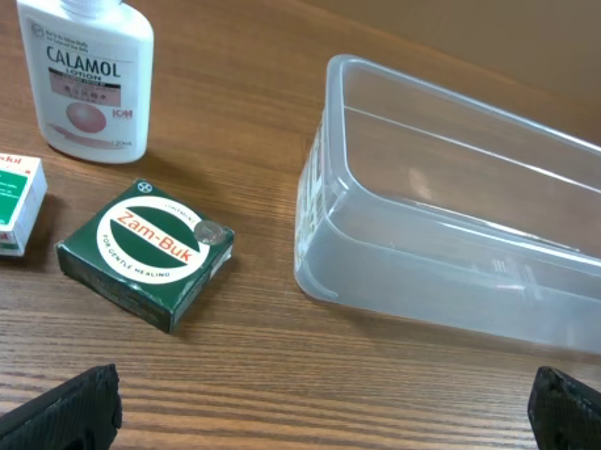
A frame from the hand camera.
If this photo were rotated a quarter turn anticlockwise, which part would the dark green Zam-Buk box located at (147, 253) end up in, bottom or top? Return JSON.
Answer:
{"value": "bottom"}
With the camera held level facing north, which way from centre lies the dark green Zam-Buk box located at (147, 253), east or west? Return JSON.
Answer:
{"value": "west"}
